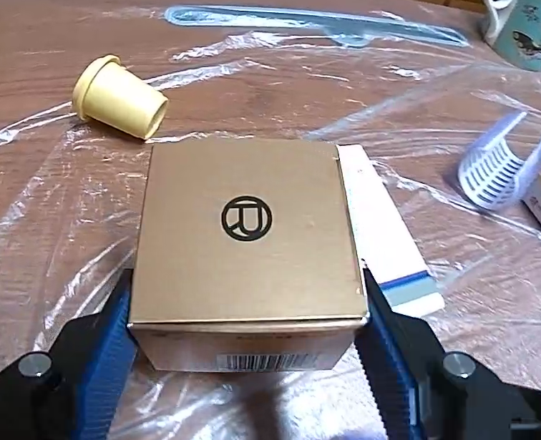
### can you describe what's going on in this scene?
a gripper has its two jaws on either side of a brown cardboard box on a brown surface covered in clear plastic. around it are a yellow cup lying on its side, a white box-like item with a blue stripe, a long light blue plastic item and a pale slotted object. part of a mug shows in the top right corner.

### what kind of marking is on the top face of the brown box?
a black circular logo

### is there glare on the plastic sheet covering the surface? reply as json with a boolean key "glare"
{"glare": true}

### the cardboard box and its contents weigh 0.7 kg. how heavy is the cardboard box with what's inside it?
0.7 kg

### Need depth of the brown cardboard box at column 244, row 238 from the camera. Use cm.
Approximately 11 cm.

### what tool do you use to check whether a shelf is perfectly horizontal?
a spirit level

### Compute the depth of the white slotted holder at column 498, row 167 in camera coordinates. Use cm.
Approximately 22 cm.

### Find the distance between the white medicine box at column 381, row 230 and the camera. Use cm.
Somewhere near 19 cm.

